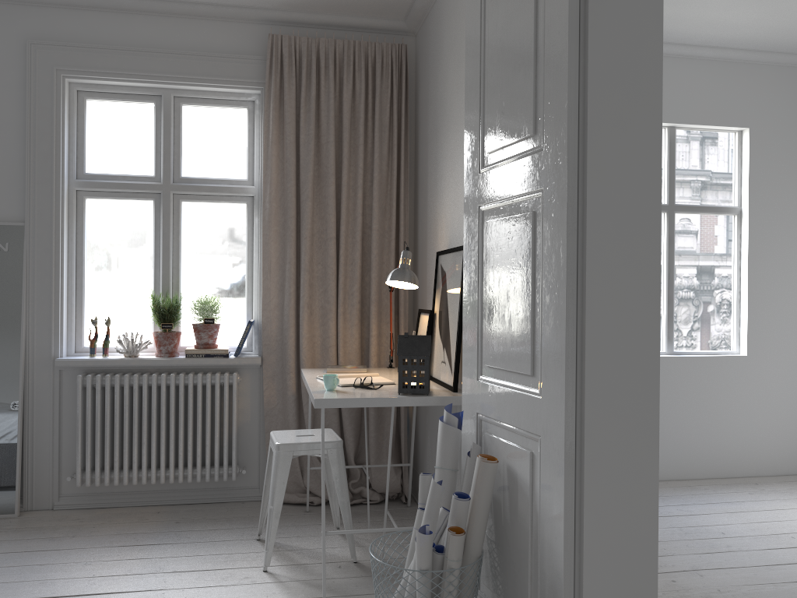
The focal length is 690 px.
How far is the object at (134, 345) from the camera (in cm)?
382.4
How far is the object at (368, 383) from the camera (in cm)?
297.1
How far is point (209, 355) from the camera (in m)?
3.903
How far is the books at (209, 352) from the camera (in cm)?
390.8
